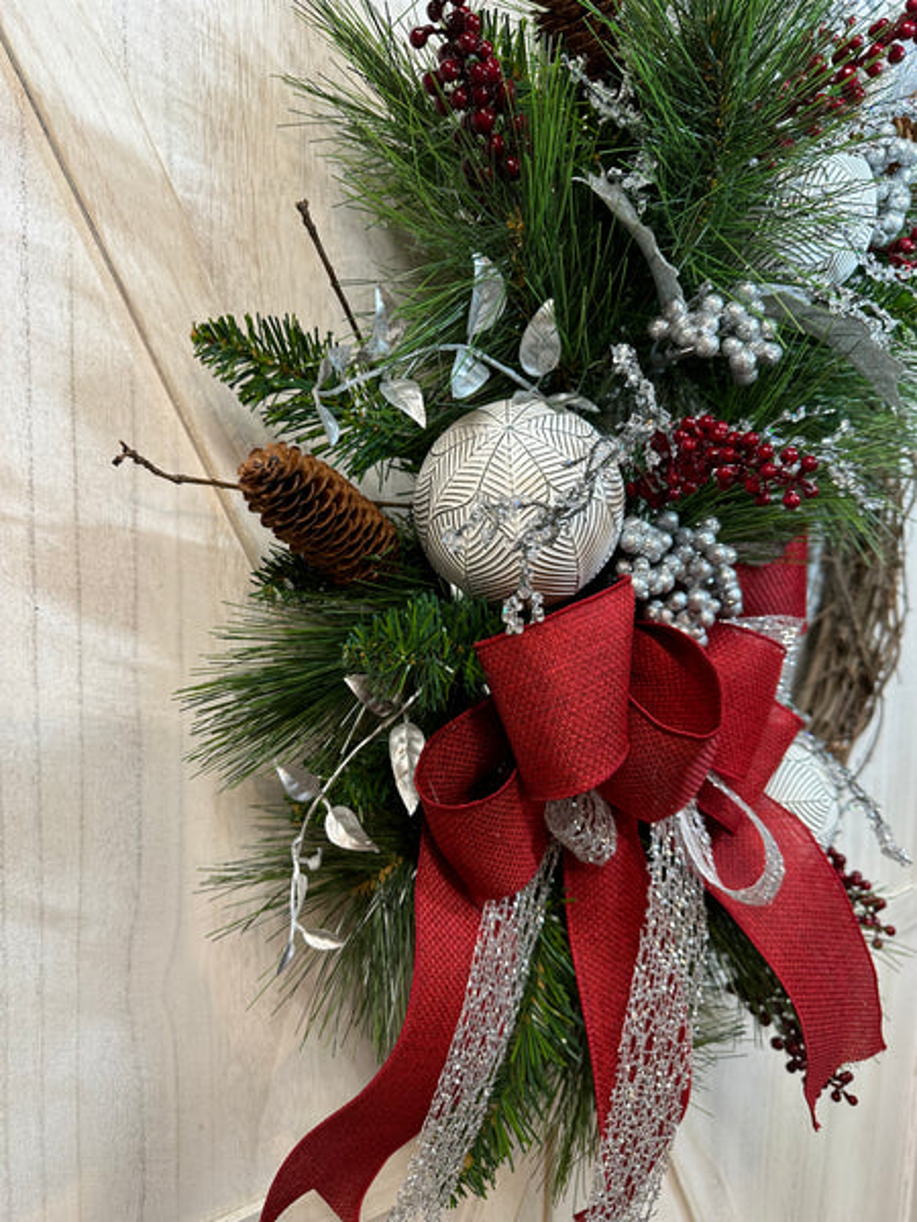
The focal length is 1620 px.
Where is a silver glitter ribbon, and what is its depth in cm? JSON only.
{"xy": [473, 1049], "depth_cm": 79.3}
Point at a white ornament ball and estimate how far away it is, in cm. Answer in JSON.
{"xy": [506, 477], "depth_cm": 75.3}
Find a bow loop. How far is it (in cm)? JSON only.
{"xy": [565, 693], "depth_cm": 73.8}
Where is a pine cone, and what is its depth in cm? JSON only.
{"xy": [316, 512], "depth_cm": 75.2}
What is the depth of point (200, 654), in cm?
84.1
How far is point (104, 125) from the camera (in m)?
0.79
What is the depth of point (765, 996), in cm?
91.4
